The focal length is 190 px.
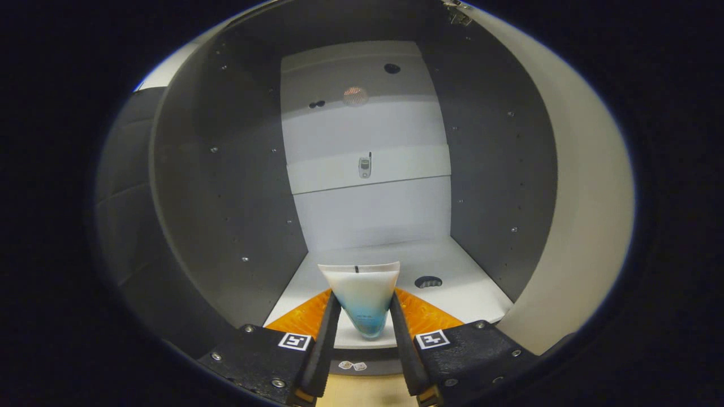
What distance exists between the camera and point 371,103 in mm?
315

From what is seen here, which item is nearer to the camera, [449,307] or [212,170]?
[212,170]

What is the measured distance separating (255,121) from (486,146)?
1.163ft

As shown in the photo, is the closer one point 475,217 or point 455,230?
point 475,217

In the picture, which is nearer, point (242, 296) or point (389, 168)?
point (242, 296)

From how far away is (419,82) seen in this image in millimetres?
296

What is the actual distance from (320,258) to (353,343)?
237 mm

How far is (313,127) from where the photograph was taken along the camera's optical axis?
1.077 ft

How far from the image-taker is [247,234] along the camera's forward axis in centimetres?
20.7

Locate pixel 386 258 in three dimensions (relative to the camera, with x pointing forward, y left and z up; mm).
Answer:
(346, -38, -105)

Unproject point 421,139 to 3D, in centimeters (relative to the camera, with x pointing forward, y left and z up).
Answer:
(33.1, -10.8, 16.2)

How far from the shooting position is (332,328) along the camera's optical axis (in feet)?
0.289

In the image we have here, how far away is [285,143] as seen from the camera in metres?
0.337

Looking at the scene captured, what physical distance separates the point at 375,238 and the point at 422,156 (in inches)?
8.64

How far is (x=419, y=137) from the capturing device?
1.083 ft

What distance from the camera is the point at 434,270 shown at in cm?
28.5

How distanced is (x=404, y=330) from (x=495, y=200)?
0.221 metres

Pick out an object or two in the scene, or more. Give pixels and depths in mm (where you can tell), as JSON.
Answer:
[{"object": "white shelf", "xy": [371, 169], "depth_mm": 350}, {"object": "tube", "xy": [362, 300], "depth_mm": 107}, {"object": "open door", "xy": [570, 226]}, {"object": "cabinet", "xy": [227, 186], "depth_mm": 176}]
